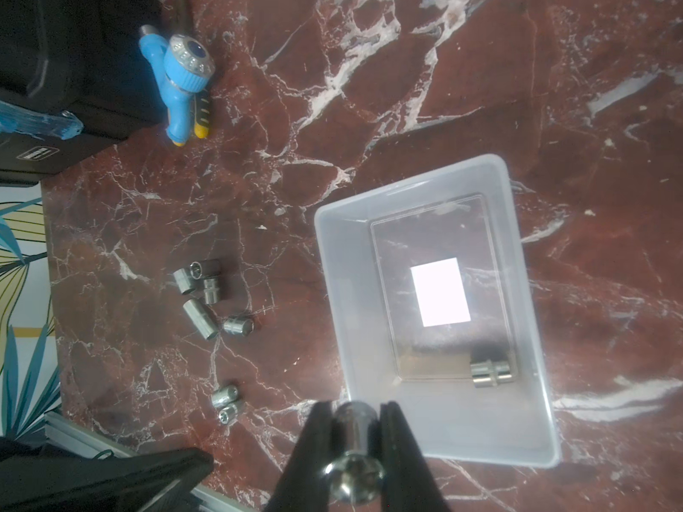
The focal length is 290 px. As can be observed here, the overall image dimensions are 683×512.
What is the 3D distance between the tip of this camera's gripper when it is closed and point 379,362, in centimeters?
13.6

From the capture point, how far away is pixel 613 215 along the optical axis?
171 millimetres

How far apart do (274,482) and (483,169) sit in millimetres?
352

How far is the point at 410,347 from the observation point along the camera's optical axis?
23.5 centimetres

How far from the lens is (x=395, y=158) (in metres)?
0.229

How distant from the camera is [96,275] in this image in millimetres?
445

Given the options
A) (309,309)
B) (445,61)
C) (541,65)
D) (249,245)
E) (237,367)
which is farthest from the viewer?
(237,367)

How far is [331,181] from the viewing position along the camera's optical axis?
0.256m

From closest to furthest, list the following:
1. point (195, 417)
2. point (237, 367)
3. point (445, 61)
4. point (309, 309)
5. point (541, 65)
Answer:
point (541, 65) < point (445, 61) < point (309, 309) < point (237, 367) < point (195, 417)

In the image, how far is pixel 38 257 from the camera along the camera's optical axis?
1.791 ft

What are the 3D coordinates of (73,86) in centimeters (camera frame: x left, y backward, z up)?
(22.7, -25.2, 13.4)

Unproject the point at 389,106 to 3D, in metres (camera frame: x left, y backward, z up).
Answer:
(-0.039, -0.228, 0.111)

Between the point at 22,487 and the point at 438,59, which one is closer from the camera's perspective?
the point at 22,487

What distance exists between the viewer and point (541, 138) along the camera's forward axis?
0.605 feet

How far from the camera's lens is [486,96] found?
0.197 meters

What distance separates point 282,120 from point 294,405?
0.864ft

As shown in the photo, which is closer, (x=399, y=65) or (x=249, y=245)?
(x=399, y=65)

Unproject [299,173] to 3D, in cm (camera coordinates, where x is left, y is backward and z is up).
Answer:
(3.9, -27.1, 7.2)

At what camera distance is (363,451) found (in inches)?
2.87

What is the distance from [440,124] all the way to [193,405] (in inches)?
15.79

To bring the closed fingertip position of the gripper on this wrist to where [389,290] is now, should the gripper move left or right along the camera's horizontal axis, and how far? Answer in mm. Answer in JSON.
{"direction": "right", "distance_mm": 36}

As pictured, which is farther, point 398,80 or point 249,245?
point 249,245

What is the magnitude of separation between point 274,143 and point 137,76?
0.159 m

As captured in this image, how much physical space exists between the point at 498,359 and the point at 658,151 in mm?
153

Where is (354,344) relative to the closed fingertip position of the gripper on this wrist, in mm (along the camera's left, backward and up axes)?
(-5, -98, -6)

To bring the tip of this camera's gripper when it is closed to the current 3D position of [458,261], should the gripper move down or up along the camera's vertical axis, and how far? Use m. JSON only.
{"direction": "up", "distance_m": 0.045}

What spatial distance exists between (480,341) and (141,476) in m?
0.207
